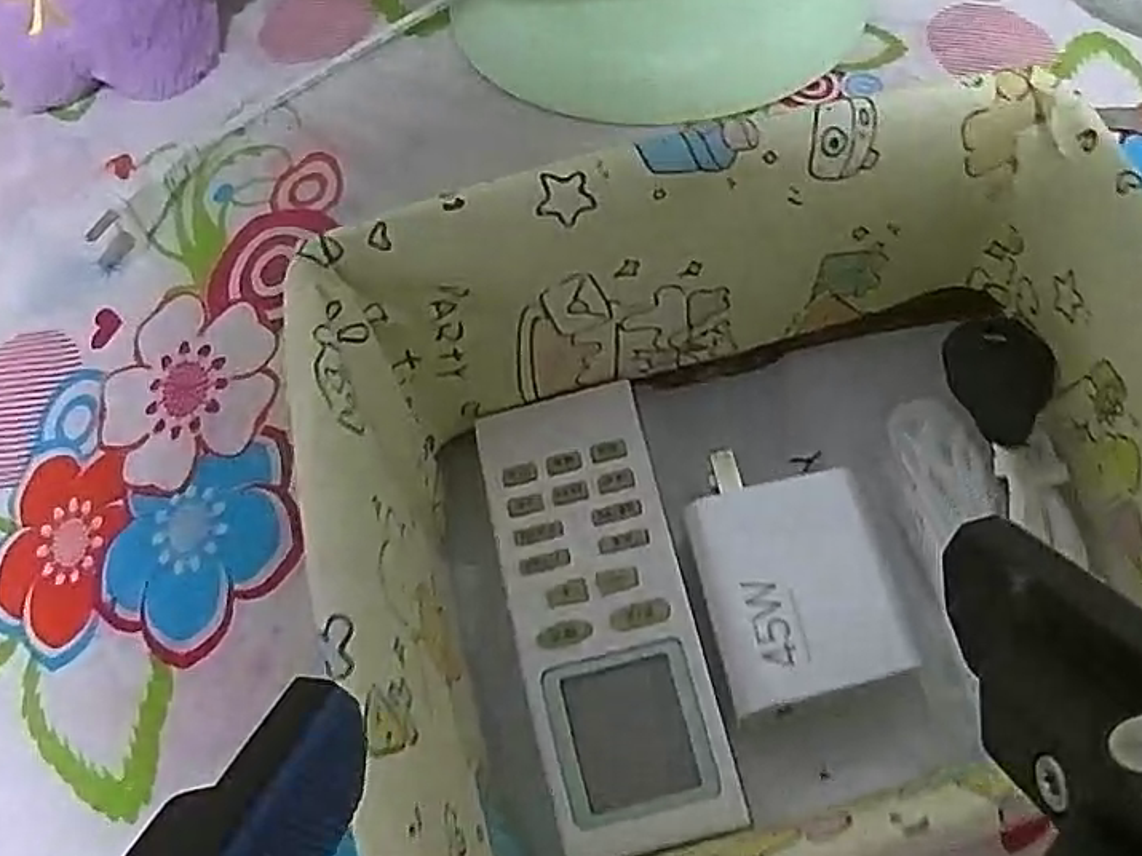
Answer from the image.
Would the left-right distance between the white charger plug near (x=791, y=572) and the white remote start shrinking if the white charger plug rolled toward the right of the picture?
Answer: no
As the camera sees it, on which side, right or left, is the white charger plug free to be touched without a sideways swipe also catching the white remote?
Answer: right
